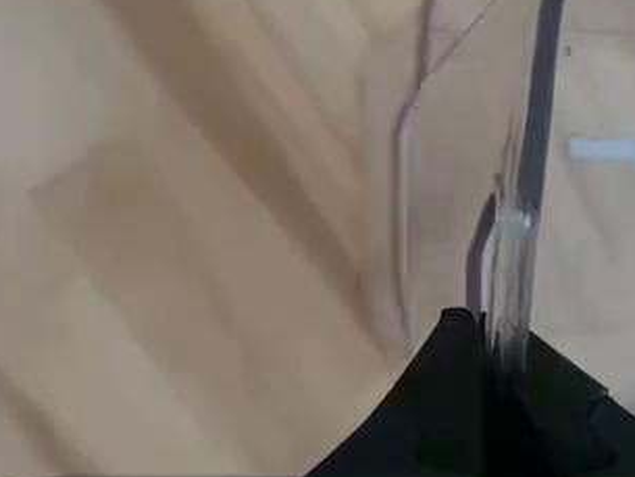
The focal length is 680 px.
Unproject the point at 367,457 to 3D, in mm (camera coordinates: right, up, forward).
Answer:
(5, -20, 62)

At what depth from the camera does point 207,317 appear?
0.302 meters

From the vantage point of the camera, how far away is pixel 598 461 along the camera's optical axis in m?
0.059

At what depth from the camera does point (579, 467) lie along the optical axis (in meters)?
0.058

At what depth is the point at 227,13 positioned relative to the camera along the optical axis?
28.6cm

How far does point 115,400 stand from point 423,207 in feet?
0.517

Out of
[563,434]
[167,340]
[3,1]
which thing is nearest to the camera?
[563,434]

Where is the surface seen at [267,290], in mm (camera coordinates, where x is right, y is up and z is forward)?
(-21, -23, 307)

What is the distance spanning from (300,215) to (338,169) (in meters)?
0.026

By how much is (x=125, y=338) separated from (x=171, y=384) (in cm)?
2.8

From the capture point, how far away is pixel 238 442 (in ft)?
1.029

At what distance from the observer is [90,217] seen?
0.287m

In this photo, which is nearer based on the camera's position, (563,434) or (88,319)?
(563,434)

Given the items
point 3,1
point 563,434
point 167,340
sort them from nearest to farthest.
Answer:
point 563,434, point 3,1, point 167,340

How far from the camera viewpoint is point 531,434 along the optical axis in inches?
2.67

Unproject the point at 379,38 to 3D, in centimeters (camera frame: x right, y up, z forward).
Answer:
(2.9, 9.0, 30.1)

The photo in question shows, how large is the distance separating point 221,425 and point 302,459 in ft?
0.138

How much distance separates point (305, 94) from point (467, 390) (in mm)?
238

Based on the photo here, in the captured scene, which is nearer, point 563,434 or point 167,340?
point 563,434

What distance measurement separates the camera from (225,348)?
0.306 metres

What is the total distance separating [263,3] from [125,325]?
14.6cm

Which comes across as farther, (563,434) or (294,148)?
(294,148)

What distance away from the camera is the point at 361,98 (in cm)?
30.3
